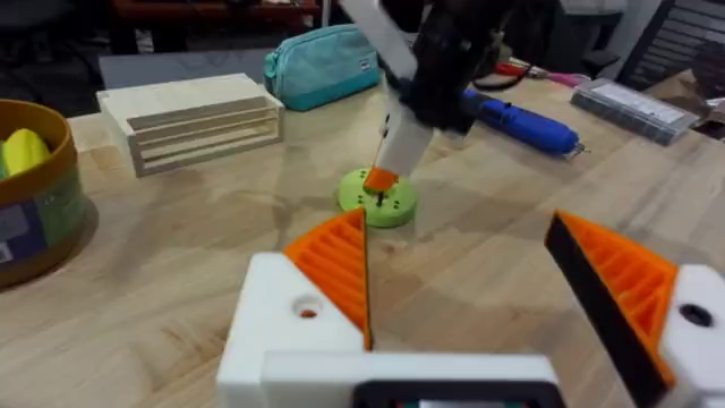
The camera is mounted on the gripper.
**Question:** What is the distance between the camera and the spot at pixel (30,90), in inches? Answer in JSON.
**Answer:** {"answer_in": 82.6}

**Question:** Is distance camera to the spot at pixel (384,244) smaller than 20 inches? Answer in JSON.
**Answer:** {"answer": true}

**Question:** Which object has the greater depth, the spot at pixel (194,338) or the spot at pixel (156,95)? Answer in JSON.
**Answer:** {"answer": "spot at pixel (156,95)"}

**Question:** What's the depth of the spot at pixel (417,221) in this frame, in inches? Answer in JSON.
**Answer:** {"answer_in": 18.0}

